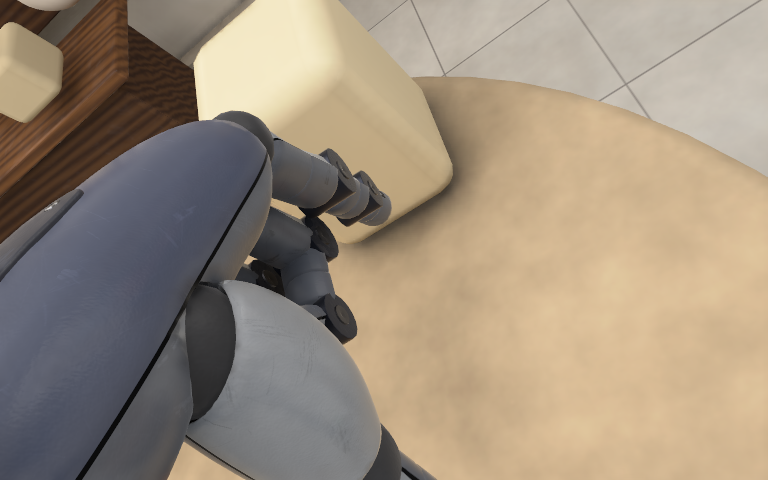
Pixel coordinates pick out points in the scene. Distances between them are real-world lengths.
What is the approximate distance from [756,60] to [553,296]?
3.534 ft

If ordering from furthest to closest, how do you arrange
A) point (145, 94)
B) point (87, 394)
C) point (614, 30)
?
1. point (145, 94)
2. point (614, 30)
3. point (87, 394)

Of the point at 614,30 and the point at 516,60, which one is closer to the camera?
the point at 614,30

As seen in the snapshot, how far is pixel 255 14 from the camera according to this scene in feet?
2.065

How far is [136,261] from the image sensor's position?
0.091 meters

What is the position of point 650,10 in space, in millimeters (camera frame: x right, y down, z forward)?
(669, -576, 1543)

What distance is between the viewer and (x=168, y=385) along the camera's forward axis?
8.5 cm

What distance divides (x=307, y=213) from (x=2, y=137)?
2408 millimetres

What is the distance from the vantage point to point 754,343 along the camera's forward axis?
1.639 ft

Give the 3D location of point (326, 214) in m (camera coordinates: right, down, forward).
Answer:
(-0.066, -0.029, 0.701)

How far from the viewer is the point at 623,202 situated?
1.986ft

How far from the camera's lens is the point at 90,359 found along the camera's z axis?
77 mm

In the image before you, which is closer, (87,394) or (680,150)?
(87,394)

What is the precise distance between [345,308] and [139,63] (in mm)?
2152

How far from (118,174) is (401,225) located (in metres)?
0.653

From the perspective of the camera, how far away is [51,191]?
2183mm

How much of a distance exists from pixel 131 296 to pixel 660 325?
0.543m

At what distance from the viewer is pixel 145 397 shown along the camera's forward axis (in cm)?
8.1

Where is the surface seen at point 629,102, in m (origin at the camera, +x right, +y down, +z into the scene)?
(0.594, -0.333, 1.487)

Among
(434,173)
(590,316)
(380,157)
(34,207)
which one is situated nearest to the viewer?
(590,316)

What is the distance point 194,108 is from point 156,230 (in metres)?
2.262

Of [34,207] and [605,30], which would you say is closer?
[605,30]

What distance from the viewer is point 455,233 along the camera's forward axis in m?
0.708
